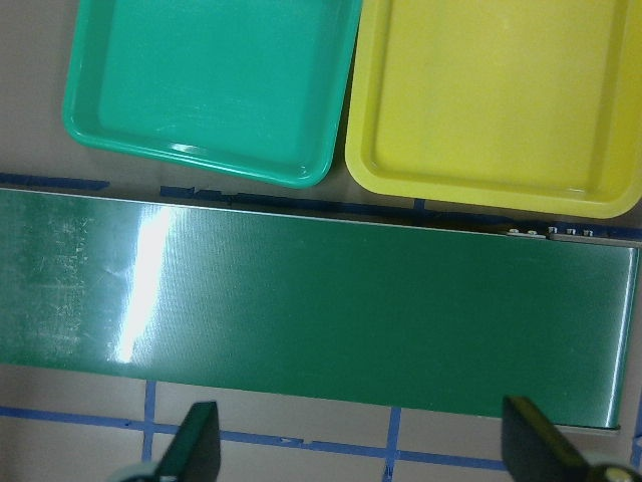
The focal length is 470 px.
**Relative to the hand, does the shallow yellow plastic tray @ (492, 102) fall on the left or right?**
Right

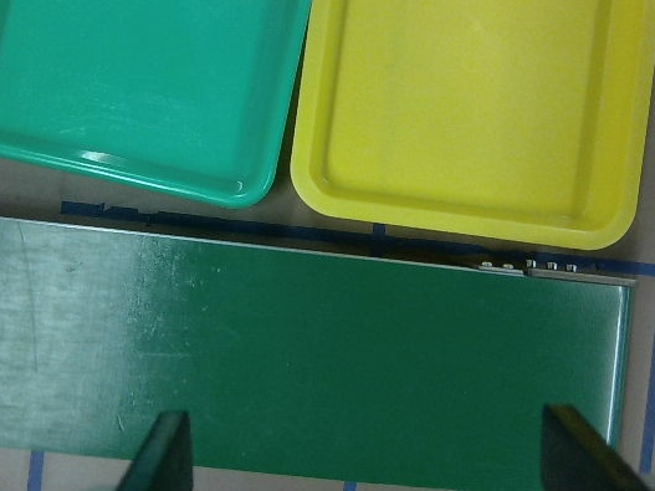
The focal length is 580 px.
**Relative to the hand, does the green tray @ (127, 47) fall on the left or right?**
Left

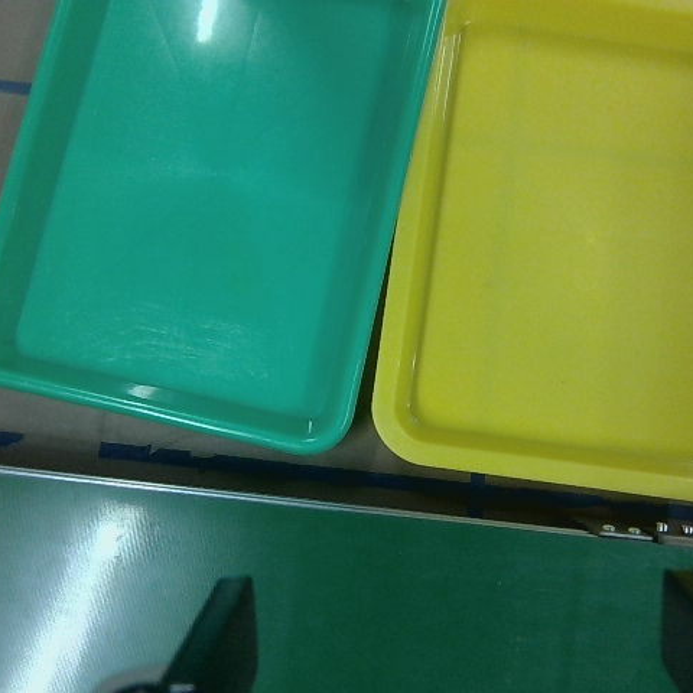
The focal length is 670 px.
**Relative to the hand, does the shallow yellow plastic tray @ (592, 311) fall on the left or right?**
Right

